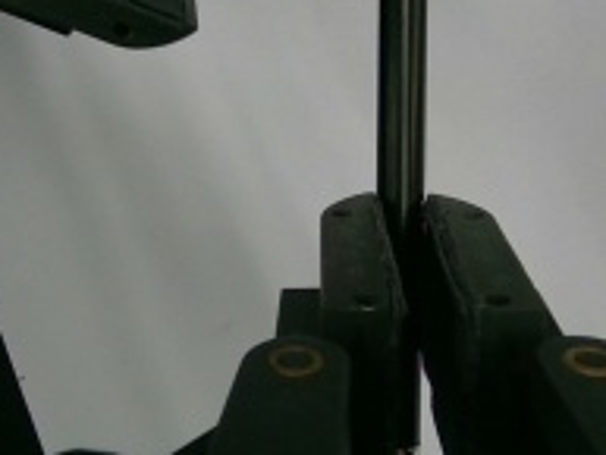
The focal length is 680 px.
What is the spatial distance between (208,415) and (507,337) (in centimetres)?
16.9

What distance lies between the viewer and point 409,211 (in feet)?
0.298

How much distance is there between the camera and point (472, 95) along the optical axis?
0.230 meters

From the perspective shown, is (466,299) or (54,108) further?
(54,108)

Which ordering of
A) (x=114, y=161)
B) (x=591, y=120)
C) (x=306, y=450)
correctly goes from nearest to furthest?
(x=306, y=450), (x=591, y=120), (x=114, y=161)

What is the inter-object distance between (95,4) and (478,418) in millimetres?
90

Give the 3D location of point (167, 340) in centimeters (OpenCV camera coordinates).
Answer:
(-4.5, 3.8, 23.3)

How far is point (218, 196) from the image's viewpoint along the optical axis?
0.781ft

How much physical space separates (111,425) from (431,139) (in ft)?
0.471

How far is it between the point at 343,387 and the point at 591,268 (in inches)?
6.79

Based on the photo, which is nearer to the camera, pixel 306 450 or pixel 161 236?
pixel 306 450

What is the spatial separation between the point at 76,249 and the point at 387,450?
18.7 centimetres

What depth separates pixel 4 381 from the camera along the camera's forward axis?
0.879 feet

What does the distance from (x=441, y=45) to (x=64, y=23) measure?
0.491 ft

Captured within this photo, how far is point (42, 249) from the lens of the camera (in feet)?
0.802

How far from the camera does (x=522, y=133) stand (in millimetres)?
226

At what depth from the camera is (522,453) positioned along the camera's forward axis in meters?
0.076

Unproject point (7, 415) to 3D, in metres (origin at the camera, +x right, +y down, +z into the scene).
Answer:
(-0.110, 0.071, 0.263)

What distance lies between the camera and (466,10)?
0.235 m

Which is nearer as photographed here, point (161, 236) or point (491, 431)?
point (491, 431)

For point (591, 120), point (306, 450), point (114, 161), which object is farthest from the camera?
point (114, 161)

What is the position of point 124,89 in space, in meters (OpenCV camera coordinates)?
(-0.064, -0.050, 0.250)

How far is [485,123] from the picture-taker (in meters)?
0.228
